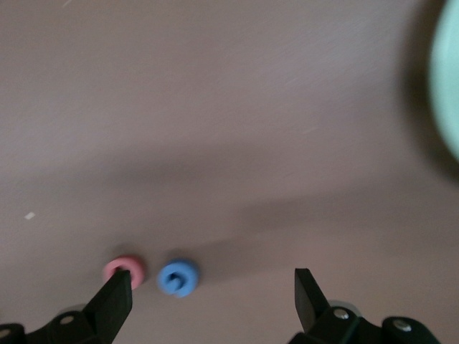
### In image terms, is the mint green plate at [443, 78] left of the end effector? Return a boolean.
false

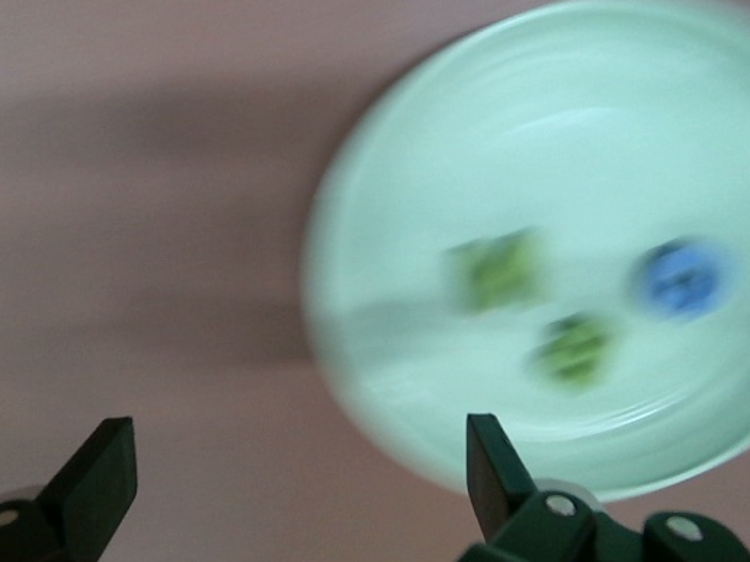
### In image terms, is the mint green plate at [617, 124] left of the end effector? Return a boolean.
false

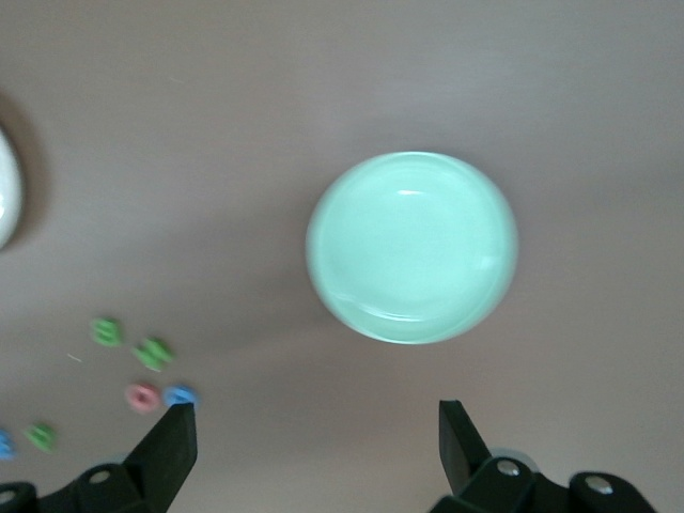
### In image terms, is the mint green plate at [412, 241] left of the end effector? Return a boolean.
false

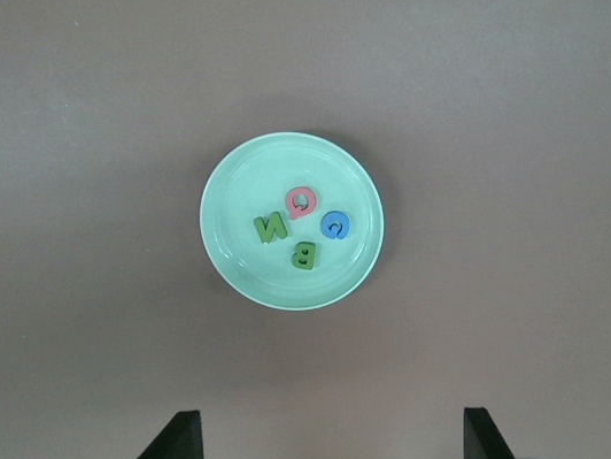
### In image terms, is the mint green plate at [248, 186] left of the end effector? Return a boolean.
true

